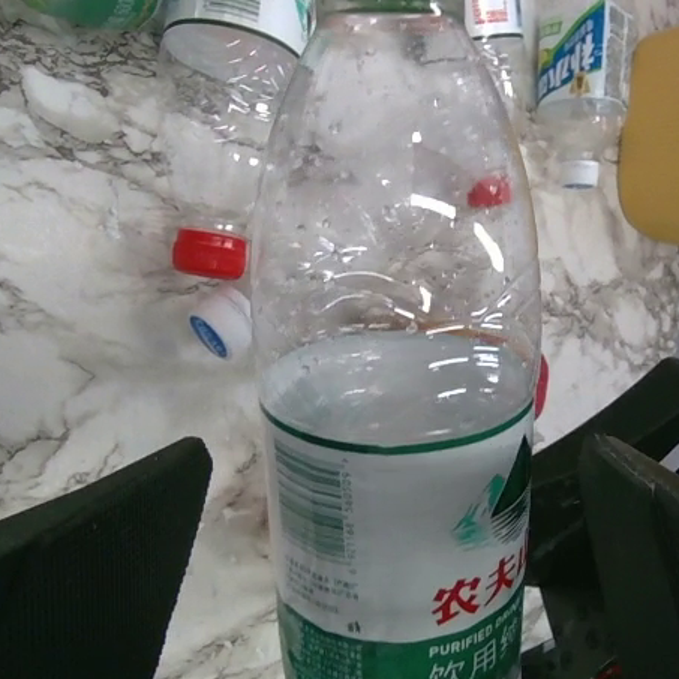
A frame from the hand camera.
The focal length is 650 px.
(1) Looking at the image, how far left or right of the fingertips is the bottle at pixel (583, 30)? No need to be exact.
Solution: Right by 13 centimetres
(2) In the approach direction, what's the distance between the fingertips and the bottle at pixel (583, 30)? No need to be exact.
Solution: 42 centimetres
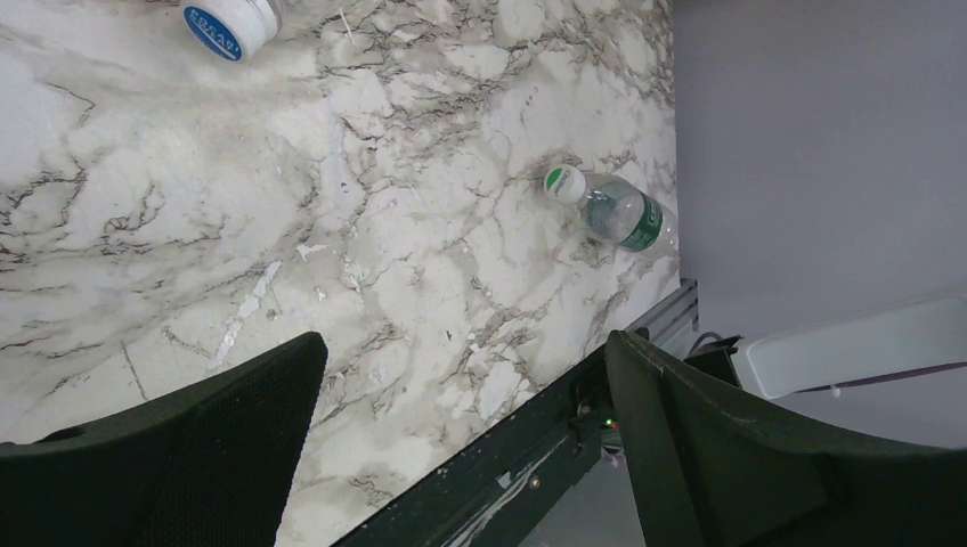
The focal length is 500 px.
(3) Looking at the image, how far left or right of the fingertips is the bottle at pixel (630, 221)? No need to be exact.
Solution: Right by 15 centimetres
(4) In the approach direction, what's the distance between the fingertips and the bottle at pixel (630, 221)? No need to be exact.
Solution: 27 centimetres
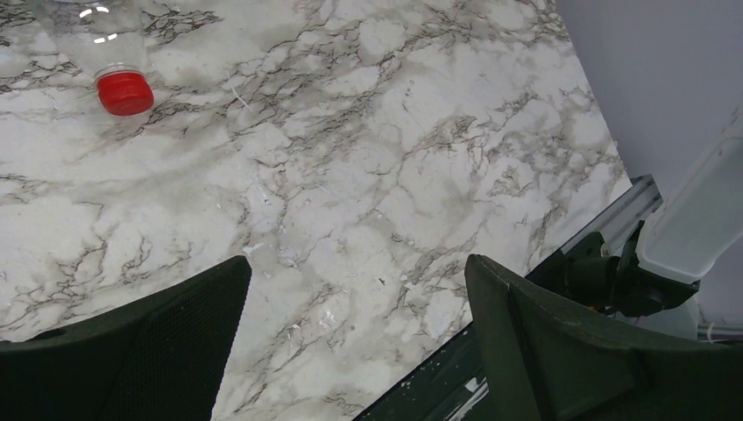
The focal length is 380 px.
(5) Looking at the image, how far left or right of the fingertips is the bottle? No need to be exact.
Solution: Left by 21 centimetres
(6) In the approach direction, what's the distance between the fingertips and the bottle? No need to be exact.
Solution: 22 centimetres
